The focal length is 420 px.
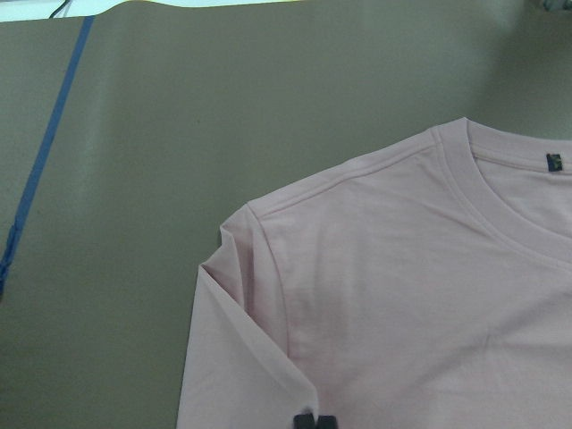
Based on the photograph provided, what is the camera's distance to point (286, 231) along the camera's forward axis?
266mm

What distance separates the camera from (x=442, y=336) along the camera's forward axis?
9.05 inches

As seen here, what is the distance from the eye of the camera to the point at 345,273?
9.88 inches

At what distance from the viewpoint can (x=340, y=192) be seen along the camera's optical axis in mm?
271

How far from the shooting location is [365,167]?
0.905 ft

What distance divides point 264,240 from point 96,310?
0.384 feet

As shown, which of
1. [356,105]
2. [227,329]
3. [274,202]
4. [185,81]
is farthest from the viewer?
[185,81]

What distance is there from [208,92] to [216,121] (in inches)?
1.14

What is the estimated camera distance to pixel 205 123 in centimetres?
30.9

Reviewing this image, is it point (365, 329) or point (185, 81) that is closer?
point (365, 329)

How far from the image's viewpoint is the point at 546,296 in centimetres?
22.9

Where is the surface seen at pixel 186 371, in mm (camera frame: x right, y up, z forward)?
(-59, -91, 244)

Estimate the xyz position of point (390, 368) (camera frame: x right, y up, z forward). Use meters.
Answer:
(0.057, -0.083, 0.228)

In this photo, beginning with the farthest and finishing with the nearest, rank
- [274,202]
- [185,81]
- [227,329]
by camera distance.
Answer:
1. [185,81]
2. [274,202]
3. [227,329]

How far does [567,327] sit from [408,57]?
0.666 ft

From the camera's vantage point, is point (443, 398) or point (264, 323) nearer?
point (443, 398)

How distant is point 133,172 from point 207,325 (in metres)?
0.127

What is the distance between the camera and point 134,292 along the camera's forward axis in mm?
268

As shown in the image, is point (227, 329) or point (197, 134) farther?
point (197, 134)

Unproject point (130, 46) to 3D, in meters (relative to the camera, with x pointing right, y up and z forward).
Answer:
(-0.131, 0.143, 0.349)

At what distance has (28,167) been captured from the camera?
12.53 inches

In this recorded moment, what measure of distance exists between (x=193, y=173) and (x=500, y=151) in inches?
8.07

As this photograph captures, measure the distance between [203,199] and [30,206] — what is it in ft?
0.432
